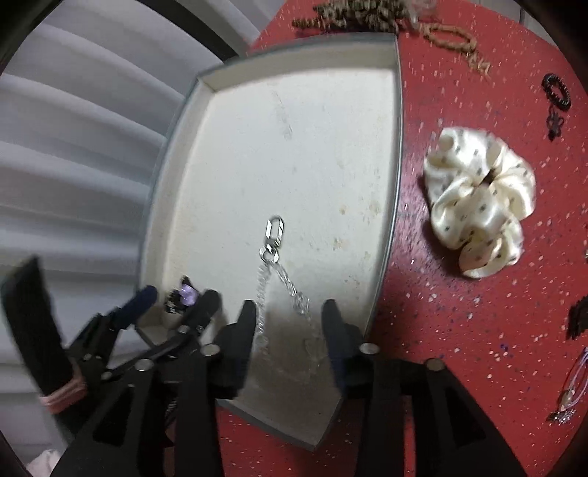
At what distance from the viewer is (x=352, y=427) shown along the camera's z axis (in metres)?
0.117

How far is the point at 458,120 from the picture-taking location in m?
0.101

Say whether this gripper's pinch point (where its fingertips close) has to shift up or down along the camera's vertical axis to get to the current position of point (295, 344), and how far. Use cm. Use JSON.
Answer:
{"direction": "down", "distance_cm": 2.5}

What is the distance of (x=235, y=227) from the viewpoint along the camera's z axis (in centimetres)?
16.6

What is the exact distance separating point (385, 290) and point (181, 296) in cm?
16.4

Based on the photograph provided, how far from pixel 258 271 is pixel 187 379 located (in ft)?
0.318

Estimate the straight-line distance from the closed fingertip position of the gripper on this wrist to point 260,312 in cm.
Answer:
3.1

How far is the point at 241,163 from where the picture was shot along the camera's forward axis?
6.68 inches

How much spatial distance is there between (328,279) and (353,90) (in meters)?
0.139

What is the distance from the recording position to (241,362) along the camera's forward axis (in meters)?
0.077

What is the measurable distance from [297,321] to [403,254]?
0.253 ft

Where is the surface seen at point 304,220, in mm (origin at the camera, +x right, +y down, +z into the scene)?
(11, -19, 142)

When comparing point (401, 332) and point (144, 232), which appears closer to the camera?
point (401, 332)

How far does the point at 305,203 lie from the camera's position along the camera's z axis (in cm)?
14.3

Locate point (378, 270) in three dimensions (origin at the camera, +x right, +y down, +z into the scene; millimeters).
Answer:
(52, 12, 121)

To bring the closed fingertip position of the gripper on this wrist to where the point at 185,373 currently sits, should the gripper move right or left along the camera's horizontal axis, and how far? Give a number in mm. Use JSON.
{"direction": "left", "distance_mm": 38}

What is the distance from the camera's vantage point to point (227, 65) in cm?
15.1

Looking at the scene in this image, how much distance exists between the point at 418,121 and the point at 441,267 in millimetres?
97

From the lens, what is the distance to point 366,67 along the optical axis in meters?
0.122

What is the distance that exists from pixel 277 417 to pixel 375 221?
0.159 m

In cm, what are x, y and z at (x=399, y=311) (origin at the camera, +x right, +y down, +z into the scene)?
(6.4, 3.6, 11.6)

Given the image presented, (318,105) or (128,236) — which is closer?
(318,105)

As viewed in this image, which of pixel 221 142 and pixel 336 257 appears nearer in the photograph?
pixel 336 257

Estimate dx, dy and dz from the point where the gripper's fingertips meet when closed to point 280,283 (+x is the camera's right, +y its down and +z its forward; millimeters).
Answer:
(-6, -14, 17)

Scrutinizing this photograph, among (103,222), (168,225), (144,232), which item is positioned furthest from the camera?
(103,222)

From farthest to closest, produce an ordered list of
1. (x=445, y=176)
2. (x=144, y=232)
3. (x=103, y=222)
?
(x=103, y=222)
(x=144, y=232)
(x=445, y=176)

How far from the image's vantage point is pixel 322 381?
0.129 metres
